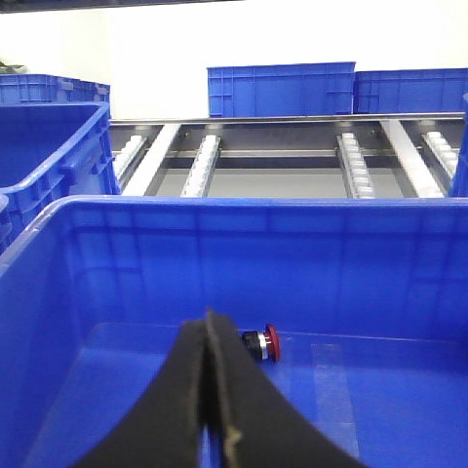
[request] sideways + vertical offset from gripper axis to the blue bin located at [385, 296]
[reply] 18.2 centimetres right, 16.7 centimetres down
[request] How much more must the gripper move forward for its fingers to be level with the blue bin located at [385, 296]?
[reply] ~32.8 centimetres
